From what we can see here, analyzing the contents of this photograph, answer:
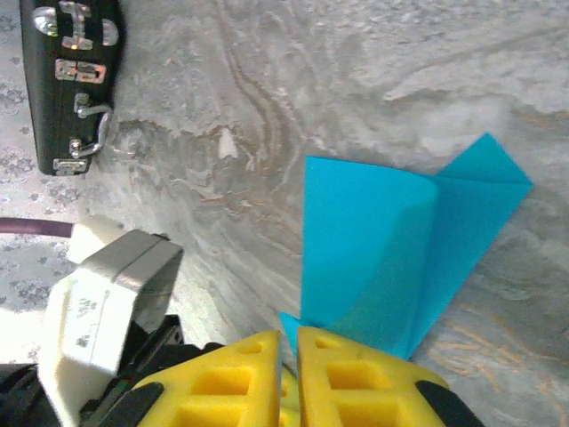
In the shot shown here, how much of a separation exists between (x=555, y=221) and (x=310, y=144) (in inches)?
3.50

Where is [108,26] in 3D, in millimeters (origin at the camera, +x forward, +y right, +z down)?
(310, -160, -169)

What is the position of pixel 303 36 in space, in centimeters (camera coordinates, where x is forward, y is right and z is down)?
(14.1, 0.7, -7.2)

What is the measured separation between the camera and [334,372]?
6.9cm

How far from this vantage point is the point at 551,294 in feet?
0.277

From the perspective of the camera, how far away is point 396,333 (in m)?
0.119

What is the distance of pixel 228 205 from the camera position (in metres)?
0.209

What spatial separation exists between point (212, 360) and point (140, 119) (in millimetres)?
303

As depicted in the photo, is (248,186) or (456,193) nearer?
(456,193)

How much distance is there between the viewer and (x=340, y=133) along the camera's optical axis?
0.434 ft

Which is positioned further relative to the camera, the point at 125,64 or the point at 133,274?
the point at 125,64

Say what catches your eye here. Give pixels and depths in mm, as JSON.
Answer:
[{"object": "paper", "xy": [364, 240], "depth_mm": 126}]

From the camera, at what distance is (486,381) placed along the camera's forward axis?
99 mm

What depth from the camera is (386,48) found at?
11.2cm

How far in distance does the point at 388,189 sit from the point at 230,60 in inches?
4.79

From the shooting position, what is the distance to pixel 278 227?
171 millimetres

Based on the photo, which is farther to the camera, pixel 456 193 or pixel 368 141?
pixel 368 141

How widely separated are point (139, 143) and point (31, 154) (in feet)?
1.358
